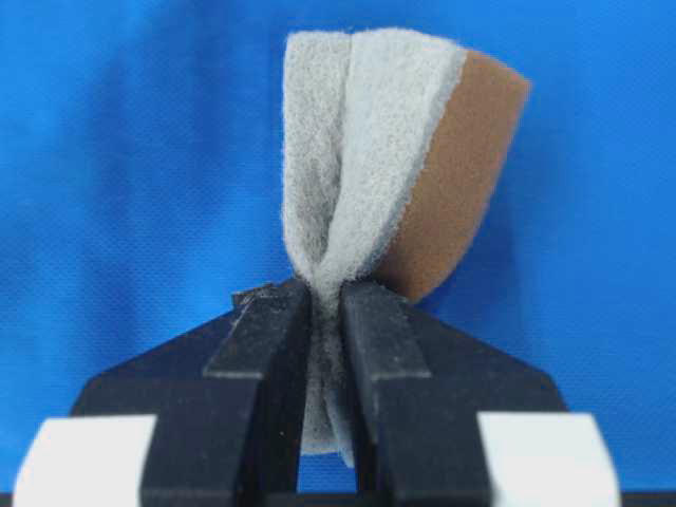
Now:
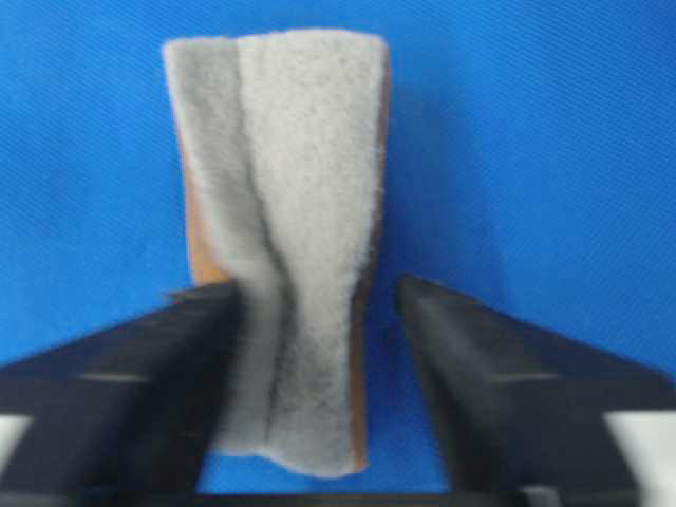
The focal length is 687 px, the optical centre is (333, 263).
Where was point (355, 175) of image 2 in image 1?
moved
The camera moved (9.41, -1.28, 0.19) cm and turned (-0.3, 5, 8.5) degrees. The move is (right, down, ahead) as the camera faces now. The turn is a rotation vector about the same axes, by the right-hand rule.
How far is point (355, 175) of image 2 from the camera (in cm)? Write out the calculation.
In image 1: it moved, so can't triangulate
Depth ≈ 15.5 cm
